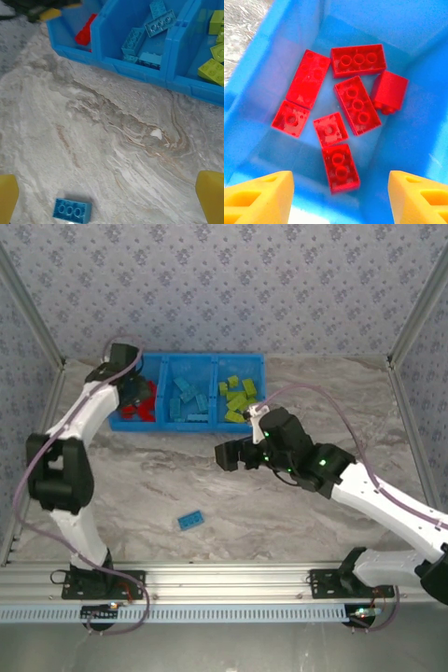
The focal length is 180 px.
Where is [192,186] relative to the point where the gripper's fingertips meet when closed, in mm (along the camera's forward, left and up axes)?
(191, -127, -79)

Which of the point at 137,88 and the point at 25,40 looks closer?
the point at 137,88

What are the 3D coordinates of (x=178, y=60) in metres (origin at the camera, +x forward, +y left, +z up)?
(0.292, -0.105, 0.082)

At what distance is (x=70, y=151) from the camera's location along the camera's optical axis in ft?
1.246

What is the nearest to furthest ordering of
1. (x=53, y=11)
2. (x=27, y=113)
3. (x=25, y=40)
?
(x=53, y=11), (x=27, y=113), (x=25, y=40)

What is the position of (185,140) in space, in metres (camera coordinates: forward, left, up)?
(0.315, -0.126, -0.048)

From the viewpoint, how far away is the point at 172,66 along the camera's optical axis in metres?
0.292

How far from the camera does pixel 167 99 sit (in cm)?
35.7

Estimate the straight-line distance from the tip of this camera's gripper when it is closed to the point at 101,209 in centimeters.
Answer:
25.8

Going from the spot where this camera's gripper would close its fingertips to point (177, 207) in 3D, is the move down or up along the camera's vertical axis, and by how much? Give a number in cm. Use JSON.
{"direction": "down", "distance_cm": 11.0}

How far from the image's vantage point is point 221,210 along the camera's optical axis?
7.7cm

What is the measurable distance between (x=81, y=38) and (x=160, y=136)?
1.085 ft

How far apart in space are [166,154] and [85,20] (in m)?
0.407

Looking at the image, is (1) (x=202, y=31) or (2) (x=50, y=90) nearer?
(1) (x=202, y=31)

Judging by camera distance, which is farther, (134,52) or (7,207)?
(134,52)

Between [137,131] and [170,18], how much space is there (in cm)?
25.7

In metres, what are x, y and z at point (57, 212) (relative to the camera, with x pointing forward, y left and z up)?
(0.320, 0.098, -0.181)

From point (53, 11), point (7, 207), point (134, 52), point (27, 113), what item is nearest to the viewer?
point (7, 207)

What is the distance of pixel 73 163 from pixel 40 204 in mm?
102

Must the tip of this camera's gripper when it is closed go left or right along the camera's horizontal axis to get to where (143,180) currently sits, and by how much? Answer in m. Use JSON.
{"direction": "right", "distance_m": 0.055}

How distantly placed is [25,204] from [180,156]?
321 mm

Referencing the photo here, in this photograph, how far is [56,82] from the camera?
1.573 feet

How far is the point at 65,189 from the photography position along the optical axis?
0.349 metres

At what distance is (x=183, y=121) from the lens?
1.080 ft

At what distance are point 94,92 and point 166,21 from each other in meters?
0.222

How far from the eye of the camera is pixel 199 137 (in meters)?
0.309

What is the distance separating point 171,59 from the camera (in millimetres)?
287
